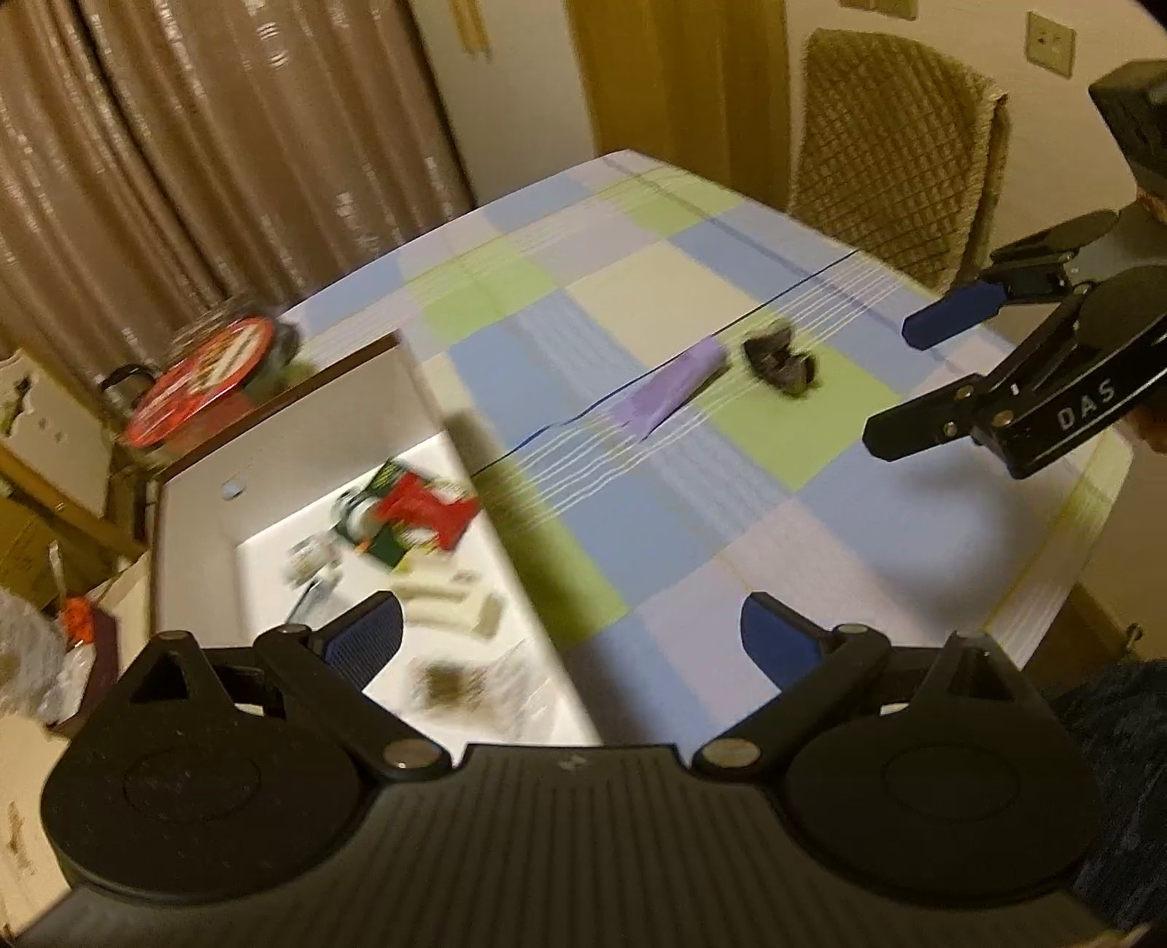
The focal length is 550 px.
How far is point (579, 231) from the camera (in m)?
0.647
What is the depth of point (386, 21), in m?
1.033
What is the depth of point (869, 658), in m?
0.075
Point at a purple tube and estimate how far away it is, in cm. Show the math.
Position in the image: (666, 389)
Edge pixels: (624, 426), (720, 344)
Apparent size = √((720 - 624)² + (426 - 344)²) = 126 px
Real size ≈ 10.7 cm
Distance from the camera = focal length · real size / apparent size = 550 · 10.7 / 126 = 46.7 cm
